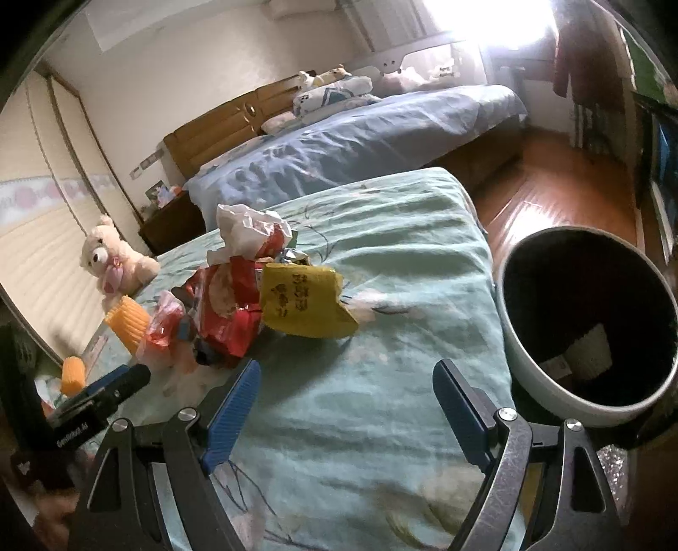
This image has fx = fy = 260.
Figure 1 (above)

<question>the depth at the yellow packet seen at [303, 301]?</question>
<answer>About 166 mm</answer>
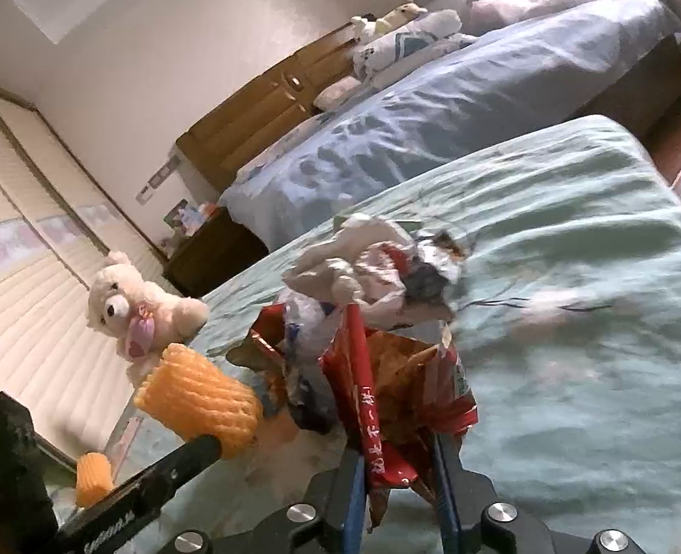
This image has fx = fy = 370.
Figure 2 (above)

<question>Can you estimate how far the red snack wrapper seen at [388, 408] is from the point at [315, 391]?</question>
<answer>About 97 mm</answer>
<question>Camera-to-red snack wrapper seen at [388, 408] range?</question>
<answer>About 111 mm</answer>
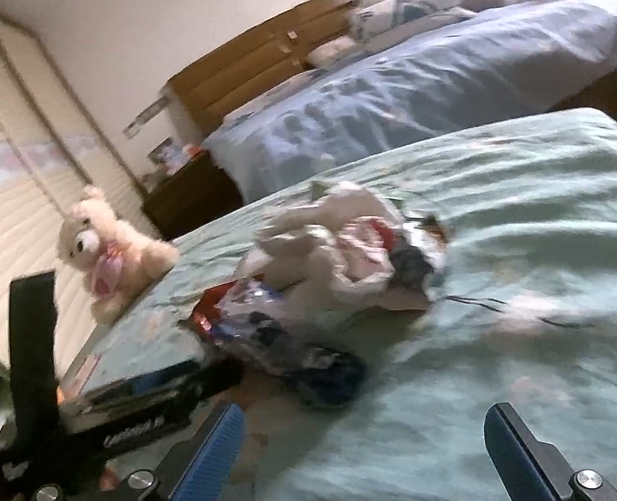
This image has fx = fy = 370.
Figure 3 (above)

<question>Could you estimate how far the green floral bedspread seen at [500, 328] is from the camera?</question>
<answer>About 151 mm</answer>
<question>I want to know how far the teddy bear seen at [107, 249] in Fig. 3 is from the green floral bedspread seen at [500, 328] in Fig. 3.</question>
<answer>About 561 mm</answer>
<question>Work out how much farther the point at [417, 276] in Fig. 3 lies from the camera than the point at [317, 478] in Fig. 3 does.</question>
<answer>About 40 mm</answer>
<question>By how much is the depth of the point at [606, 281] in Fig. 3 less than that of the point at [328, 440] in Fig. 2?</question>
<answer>70 mm</answer>
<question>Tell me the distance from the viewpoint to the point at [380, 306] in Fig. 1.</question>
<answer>About 189 mm</answer>
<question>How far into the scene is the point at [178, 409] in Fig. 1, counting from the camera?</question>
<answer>About 184 mm</answer>
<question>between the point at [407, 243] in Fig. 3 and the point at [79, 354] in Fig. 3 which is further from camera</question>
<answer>The point at [79, 354] in Fig. 3</answer>
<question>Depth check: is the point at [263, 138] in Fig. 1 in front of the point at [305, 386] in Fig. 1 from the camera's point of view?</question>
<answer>Nope</answer>
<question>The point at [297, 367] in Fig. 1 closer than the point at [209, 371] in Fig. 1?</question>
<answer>Yep</answer>
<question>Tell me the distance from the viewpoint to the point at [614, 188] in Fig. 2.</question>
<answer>About 197 mm</answer>
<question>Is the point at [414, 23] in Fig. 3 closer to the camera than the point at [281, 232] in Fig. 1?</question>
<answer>Nope</answer>
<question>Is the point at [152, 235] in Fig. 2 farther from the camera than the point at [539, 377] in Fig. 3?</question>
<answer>Yep</answer>
